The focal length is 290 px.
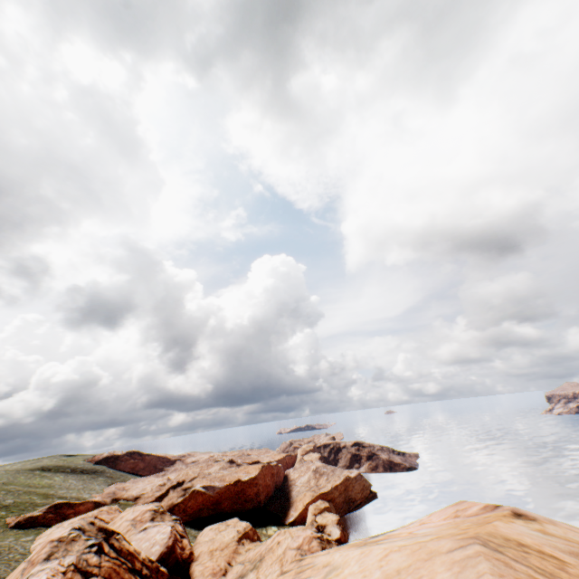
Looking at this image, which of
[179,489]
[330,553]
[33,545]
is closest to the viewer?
[330,553]

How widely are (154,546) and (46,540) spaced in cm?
1256

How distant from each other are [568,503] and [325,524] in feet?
166

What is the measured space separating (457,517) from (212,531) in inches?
2216

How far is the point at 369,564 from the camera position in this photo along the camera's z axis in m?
4.35

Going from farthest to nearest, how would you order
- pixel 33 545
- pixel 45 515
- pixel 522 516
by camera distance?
1. pixel 45 515
2. pixel 33 545
3. pixel 522 516

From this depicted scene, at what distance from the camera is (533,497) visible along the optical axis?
6462 centimetres

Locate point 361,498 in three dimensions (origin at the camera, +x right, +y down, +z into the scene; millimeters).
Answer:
(17561, 50917, 70688)

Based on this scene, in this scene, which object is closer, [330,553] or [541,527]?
[541,527]

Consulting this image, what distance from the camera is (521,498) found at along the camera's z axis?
64.9 meters

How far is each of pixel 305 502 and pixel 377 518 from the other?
16171mm

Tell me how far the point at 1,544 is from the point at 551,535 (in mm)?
60959

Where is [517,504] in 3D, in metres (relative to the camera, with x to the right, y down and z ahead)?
(48.85, 46.13, 62.16)

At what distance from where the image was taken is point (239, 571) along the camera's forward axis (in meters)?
37.3

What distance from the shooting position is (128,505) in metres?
60.8

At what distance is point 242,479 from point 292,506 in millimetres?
13196

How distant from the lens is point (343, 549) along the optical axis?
604 cm

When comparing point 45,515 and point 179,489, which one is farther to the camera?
point 179,489

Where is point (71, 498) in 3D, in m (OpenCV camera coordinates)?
(-45.16, 43.11, 59.84)

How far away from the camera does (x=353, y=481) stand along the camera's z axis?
2798 inches

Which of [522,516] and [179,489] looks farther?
[179,489]

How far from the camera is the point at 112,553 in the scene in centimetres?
3042

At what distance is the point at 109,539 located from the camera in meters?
31.1
